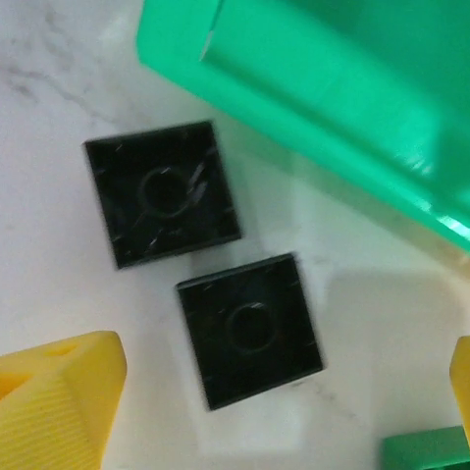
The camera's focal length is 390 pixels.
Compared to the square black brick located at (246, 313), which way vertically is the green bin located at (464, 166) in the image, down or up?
up
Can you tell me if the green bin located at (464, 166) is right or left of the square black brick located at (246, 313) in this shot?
right
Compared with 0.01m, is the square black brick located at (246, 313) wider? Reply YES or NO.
YES
